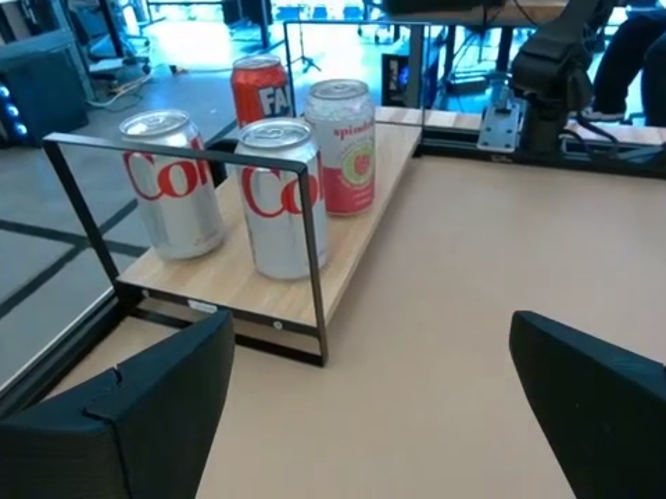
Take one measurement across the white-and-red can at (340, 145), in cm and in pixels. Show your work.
Physical size ≈ 12.9 cm
Edge pixels: (339, 79), (342, 213)
Apparent size = √((342 − 339)² + (213 − 79)²) = 134 px
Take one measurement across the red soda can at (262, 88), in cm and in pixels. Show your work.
Physical size ≈ 5.8 cm
Edge pixels: (234, 93), (286, 84)
Apparent size = √((286 − 234)² + (93 − 84)²) = 53 px
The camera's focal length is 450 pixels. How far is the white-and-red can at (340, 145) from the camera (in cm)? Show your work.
Distance from the camera = focal length × physical size ÷ apparent size = 450 × 12.9 ÷ 134 = 43.3 cm
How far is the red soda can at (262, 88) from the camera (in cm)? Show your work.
Distance from the camera = focal length × physical size ÷ apparent size = 450 × 5.8 ÷ 53 = 49.2 cm
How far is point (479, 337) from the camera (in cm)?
38.8
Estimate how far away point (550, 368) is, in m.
0.090
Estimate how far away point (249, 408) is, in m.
0.343
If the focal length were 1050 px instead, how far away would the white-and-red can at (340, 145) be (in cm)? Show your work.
Distance from the camera = focal length × physical size ÷ apparent size = 1050 × 12.9 ÷ 134 = 101.1 cm
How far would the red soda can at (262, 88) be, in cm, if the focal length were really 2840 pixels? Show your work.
Distance from the camera = focal length × physical size ÷ apparent size = 2840 × 5.8 ÷ 53 = 310.8 cm
